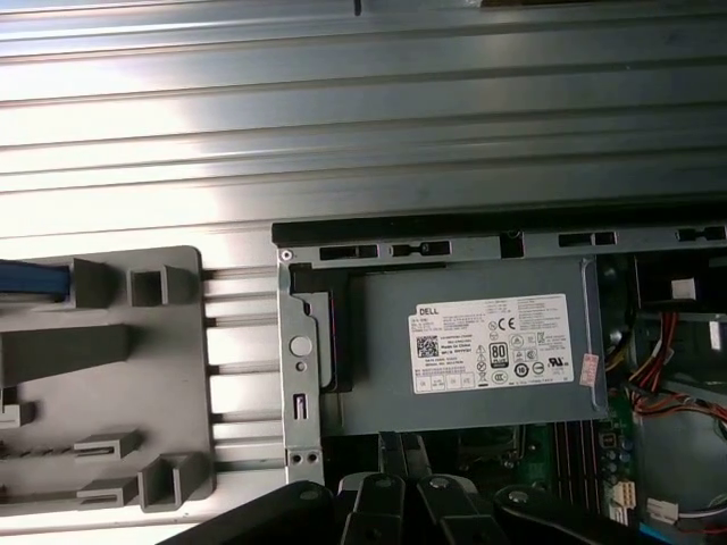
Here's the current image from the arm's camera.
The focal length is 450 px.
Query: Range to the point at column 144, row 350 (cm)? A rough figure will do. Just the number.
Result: 37
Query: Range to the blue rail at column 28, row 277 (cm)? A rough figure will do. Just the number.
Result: 29
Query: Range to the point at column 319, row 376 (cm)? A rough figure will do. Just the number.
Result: 20
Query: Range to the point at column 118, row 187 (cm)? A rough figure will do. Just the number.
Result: 38
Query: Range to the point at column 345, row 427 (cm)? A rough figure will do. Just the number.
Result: 21
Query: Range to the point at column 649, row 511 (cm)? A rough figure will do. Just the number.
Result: 36
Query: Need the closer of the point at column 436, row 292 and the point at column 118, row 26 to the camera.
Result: point at column 436, row 292
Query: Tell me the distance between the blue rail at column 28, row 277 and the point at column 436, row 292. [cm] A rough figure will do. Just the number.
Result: 27
